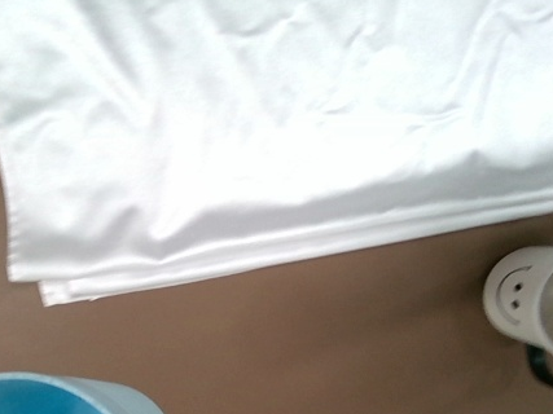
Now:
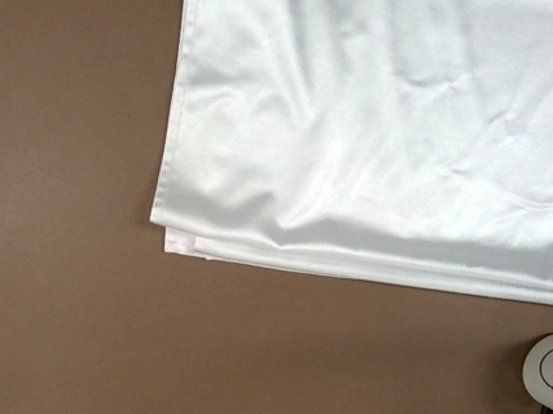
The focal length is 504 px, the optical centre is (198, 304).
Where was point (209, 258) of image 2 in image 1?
[93, 298]
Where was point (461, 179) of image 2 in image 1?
[339, 118]
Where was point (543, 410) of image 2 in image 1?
[527, 347]
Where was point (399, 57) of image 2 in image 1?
[220, 12]
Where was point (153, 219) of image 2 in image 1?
[14, 278]
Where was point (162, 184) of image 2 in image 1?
[14, 238]
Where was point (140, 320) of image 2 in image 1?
hidden
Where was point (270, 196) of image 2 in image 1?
[133, 210]
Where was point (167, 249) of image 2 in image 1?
[48, 302]
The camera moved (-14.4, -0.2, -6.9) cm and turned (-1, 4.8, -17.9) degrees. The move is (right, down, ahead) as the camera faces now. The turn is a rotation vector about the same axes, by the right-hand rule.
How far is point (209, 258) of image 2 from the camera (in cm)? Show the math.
Same point in image 1: (93, 298)
Lens distortion: small
Corrected for the turn = (93, 298) rotated by (1, -4.8, 17.9) degrees = (57, 250)
Disparity in x = 57 − 209 = -152 px
Pixels from centre = 57 − 198 = -141 px
Depth = (focal length × move right − pixels from centre × move ahead) / disparity = (504 × (-14.4) − (-141) × (-6.9)) / (-152) = (-7257.6 − 972.9) / (-152) = -8230.5 / (-152) = 54.1 cm
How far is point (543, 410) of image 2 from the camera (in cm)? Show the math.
Same point in image 1: (527, 347)
Lens distortion: small
Corrected for the turn = (527, 347) rotated by (1, -4.8, 17.9) degrees = (444, 424)
Disparity in x = 444 − 543 = -99 px
Pixels from centre = 444 − 198 = 246 px
Depth = (focal length × move right − pixels from centre × move ahead) / disparity = (504 × (-14.4) − 246 × (-6.9)) / (-99) = (-7257.6 − (-1697.4)) / (-99) = -5560.2 / (-99) = 56.2 cm
